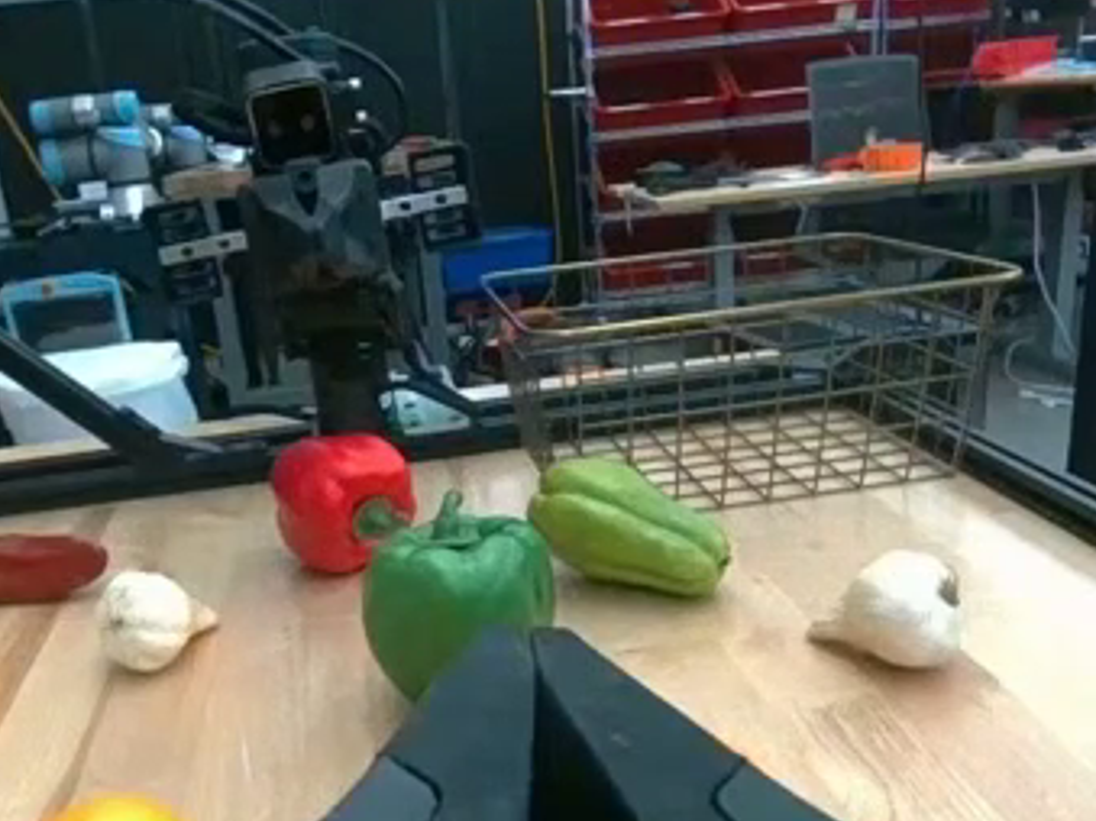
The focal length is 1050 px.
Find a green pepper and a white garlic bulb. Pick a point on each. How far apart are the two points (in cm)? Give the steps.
Green pepper: at (463, 573), depth ≈ 40.6 cm
White garlic bulb: at (893, 622), depth ≈ 42.3 cm
Gap across the image ≈ 17.5 cm
Depth gap = 42.3 − 40.6 = 1.7 cm
Distance = √(gap across the image² + depth gap²) = √(17.5² + 1.7²) = 17.6 cm
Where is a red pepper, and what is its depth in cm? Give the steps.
Pixel: (341, 476)
Edge pixels: (280, 513), (411, 491)
Size in pixels = √((411 − 280)² + (513 − 491)²) = 133 px
Physical size ≈ 7.3 cm
Distance from the camera = focal length × physical size / size in pixels = 1050 × 7.3 / 133 = 57.6 cm
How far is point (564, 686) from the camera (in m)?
0.089
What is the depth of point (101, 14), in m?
4.027
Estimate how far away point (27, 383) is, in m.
0.731
